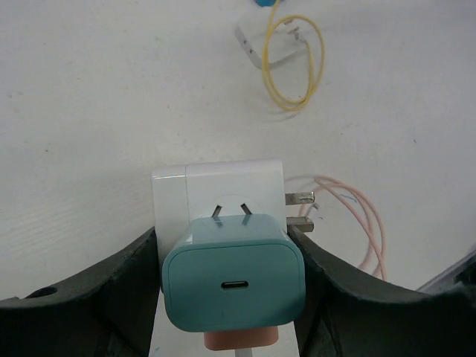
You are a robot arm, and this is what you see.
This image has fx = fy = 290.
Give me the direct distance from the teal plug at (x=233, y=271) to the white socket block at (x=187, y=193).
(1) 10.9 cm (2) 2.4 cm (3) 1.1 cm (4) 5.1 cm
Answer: 4
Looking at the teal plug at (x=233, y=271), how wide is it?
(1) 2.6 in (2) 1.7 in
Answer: 2
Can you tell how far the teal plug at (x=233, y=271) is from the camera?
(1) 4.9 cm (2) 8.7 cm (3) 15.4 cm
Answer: 2
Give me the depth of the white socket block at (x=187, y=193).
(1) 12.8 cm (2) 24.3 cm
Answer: 1
